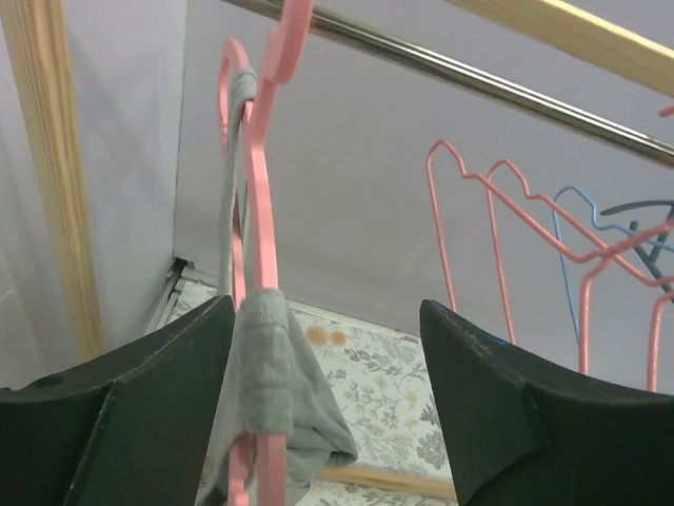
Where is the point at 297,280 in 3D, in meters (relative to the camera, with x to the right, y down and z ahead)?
(-0.055, 0.042, 0.732)

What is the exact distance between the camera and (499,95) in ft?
0.57

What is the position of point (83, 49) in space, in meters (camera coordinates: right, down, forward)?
(-0.166, -0.141, 0.277)

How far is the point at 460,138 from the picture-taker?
0.51 metres

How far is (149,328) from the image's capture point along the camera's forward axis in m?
0.65

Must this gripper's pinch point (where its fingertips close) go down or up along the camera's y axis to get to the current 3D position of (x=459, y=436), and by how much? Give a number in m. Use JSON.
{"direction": "down", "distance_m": 0.028}

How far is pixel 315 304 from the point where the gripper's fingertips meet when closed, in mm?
627

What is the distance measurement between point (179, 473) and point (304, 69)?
0.45 metres

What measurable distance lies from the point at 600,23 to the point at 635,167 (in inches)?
17.43

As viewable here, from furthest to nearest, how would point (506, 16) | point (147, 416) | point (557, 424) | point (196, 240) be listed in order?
point (196, 240)
point (506, 16)
point (147, 416)
point (557, 424)

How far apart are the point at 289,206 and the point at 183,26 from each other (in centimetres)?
26.3

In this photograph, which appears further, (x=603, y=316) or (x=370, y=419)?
(x=603, y=316)

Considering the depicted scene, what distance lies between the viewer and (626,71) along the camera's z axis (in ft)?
0.54

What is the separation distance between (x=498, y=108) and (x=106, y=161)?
1.377ft

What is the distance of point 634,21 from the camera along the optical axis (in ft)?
1.29

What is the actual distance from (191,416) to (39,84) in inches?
6.59

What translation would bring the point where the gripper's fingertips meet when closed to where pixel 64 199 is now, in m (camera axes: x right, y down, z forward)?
(-0.144, -0.049, 0.076)

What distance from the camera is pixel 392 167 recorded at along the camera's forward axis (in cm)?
54.9

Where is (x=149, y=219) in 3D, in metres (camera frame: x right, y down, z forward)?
(-0.234, -0.048, 0.536)

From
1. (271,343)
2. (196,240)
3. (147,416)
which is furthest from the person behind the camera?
(196,240)

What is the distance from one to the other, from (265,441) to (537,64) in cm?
47.7

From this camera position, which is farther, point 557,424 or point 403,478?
point 403,478

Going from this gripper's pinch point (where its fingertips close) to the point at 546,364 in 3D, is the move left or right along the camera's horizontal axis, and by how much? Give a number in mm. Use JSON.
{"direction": "right", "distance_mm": 48}

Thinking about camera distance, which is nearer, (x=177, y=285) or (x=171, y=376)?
(x=171, y=376)

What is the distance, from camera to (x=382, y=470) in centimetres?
60.3

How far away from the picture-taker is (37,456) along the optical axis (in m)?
0.06

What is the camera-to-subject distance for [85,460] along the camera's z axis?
6.2 centimetres
